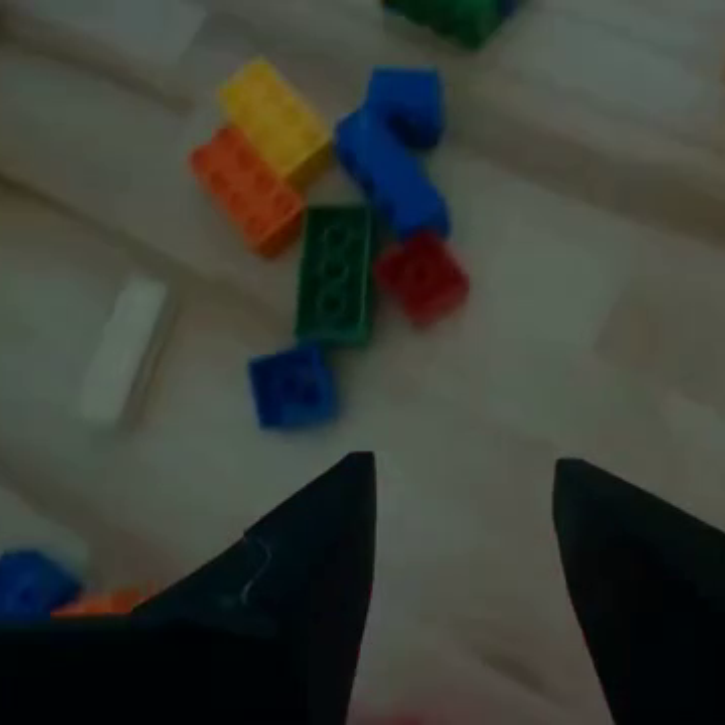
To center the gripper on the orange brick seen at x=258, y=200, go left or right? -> left
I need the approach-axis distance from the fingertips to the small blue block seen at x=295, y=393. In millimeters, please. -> about 167 millimeters
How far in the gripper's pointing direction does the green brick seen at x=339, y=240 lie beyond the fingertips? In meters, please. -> about 0.211 meters
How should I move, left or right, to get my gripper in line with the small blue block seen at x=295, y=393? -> left
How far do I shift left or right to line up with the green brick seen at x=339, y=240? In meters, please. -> 0.044 meters left
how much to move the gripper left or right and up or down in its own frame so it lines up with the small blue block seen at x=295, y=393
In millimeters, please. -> 61 millimeters left and 56 millimeters down
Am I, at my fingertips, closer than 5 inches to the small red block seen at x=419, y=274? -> nope
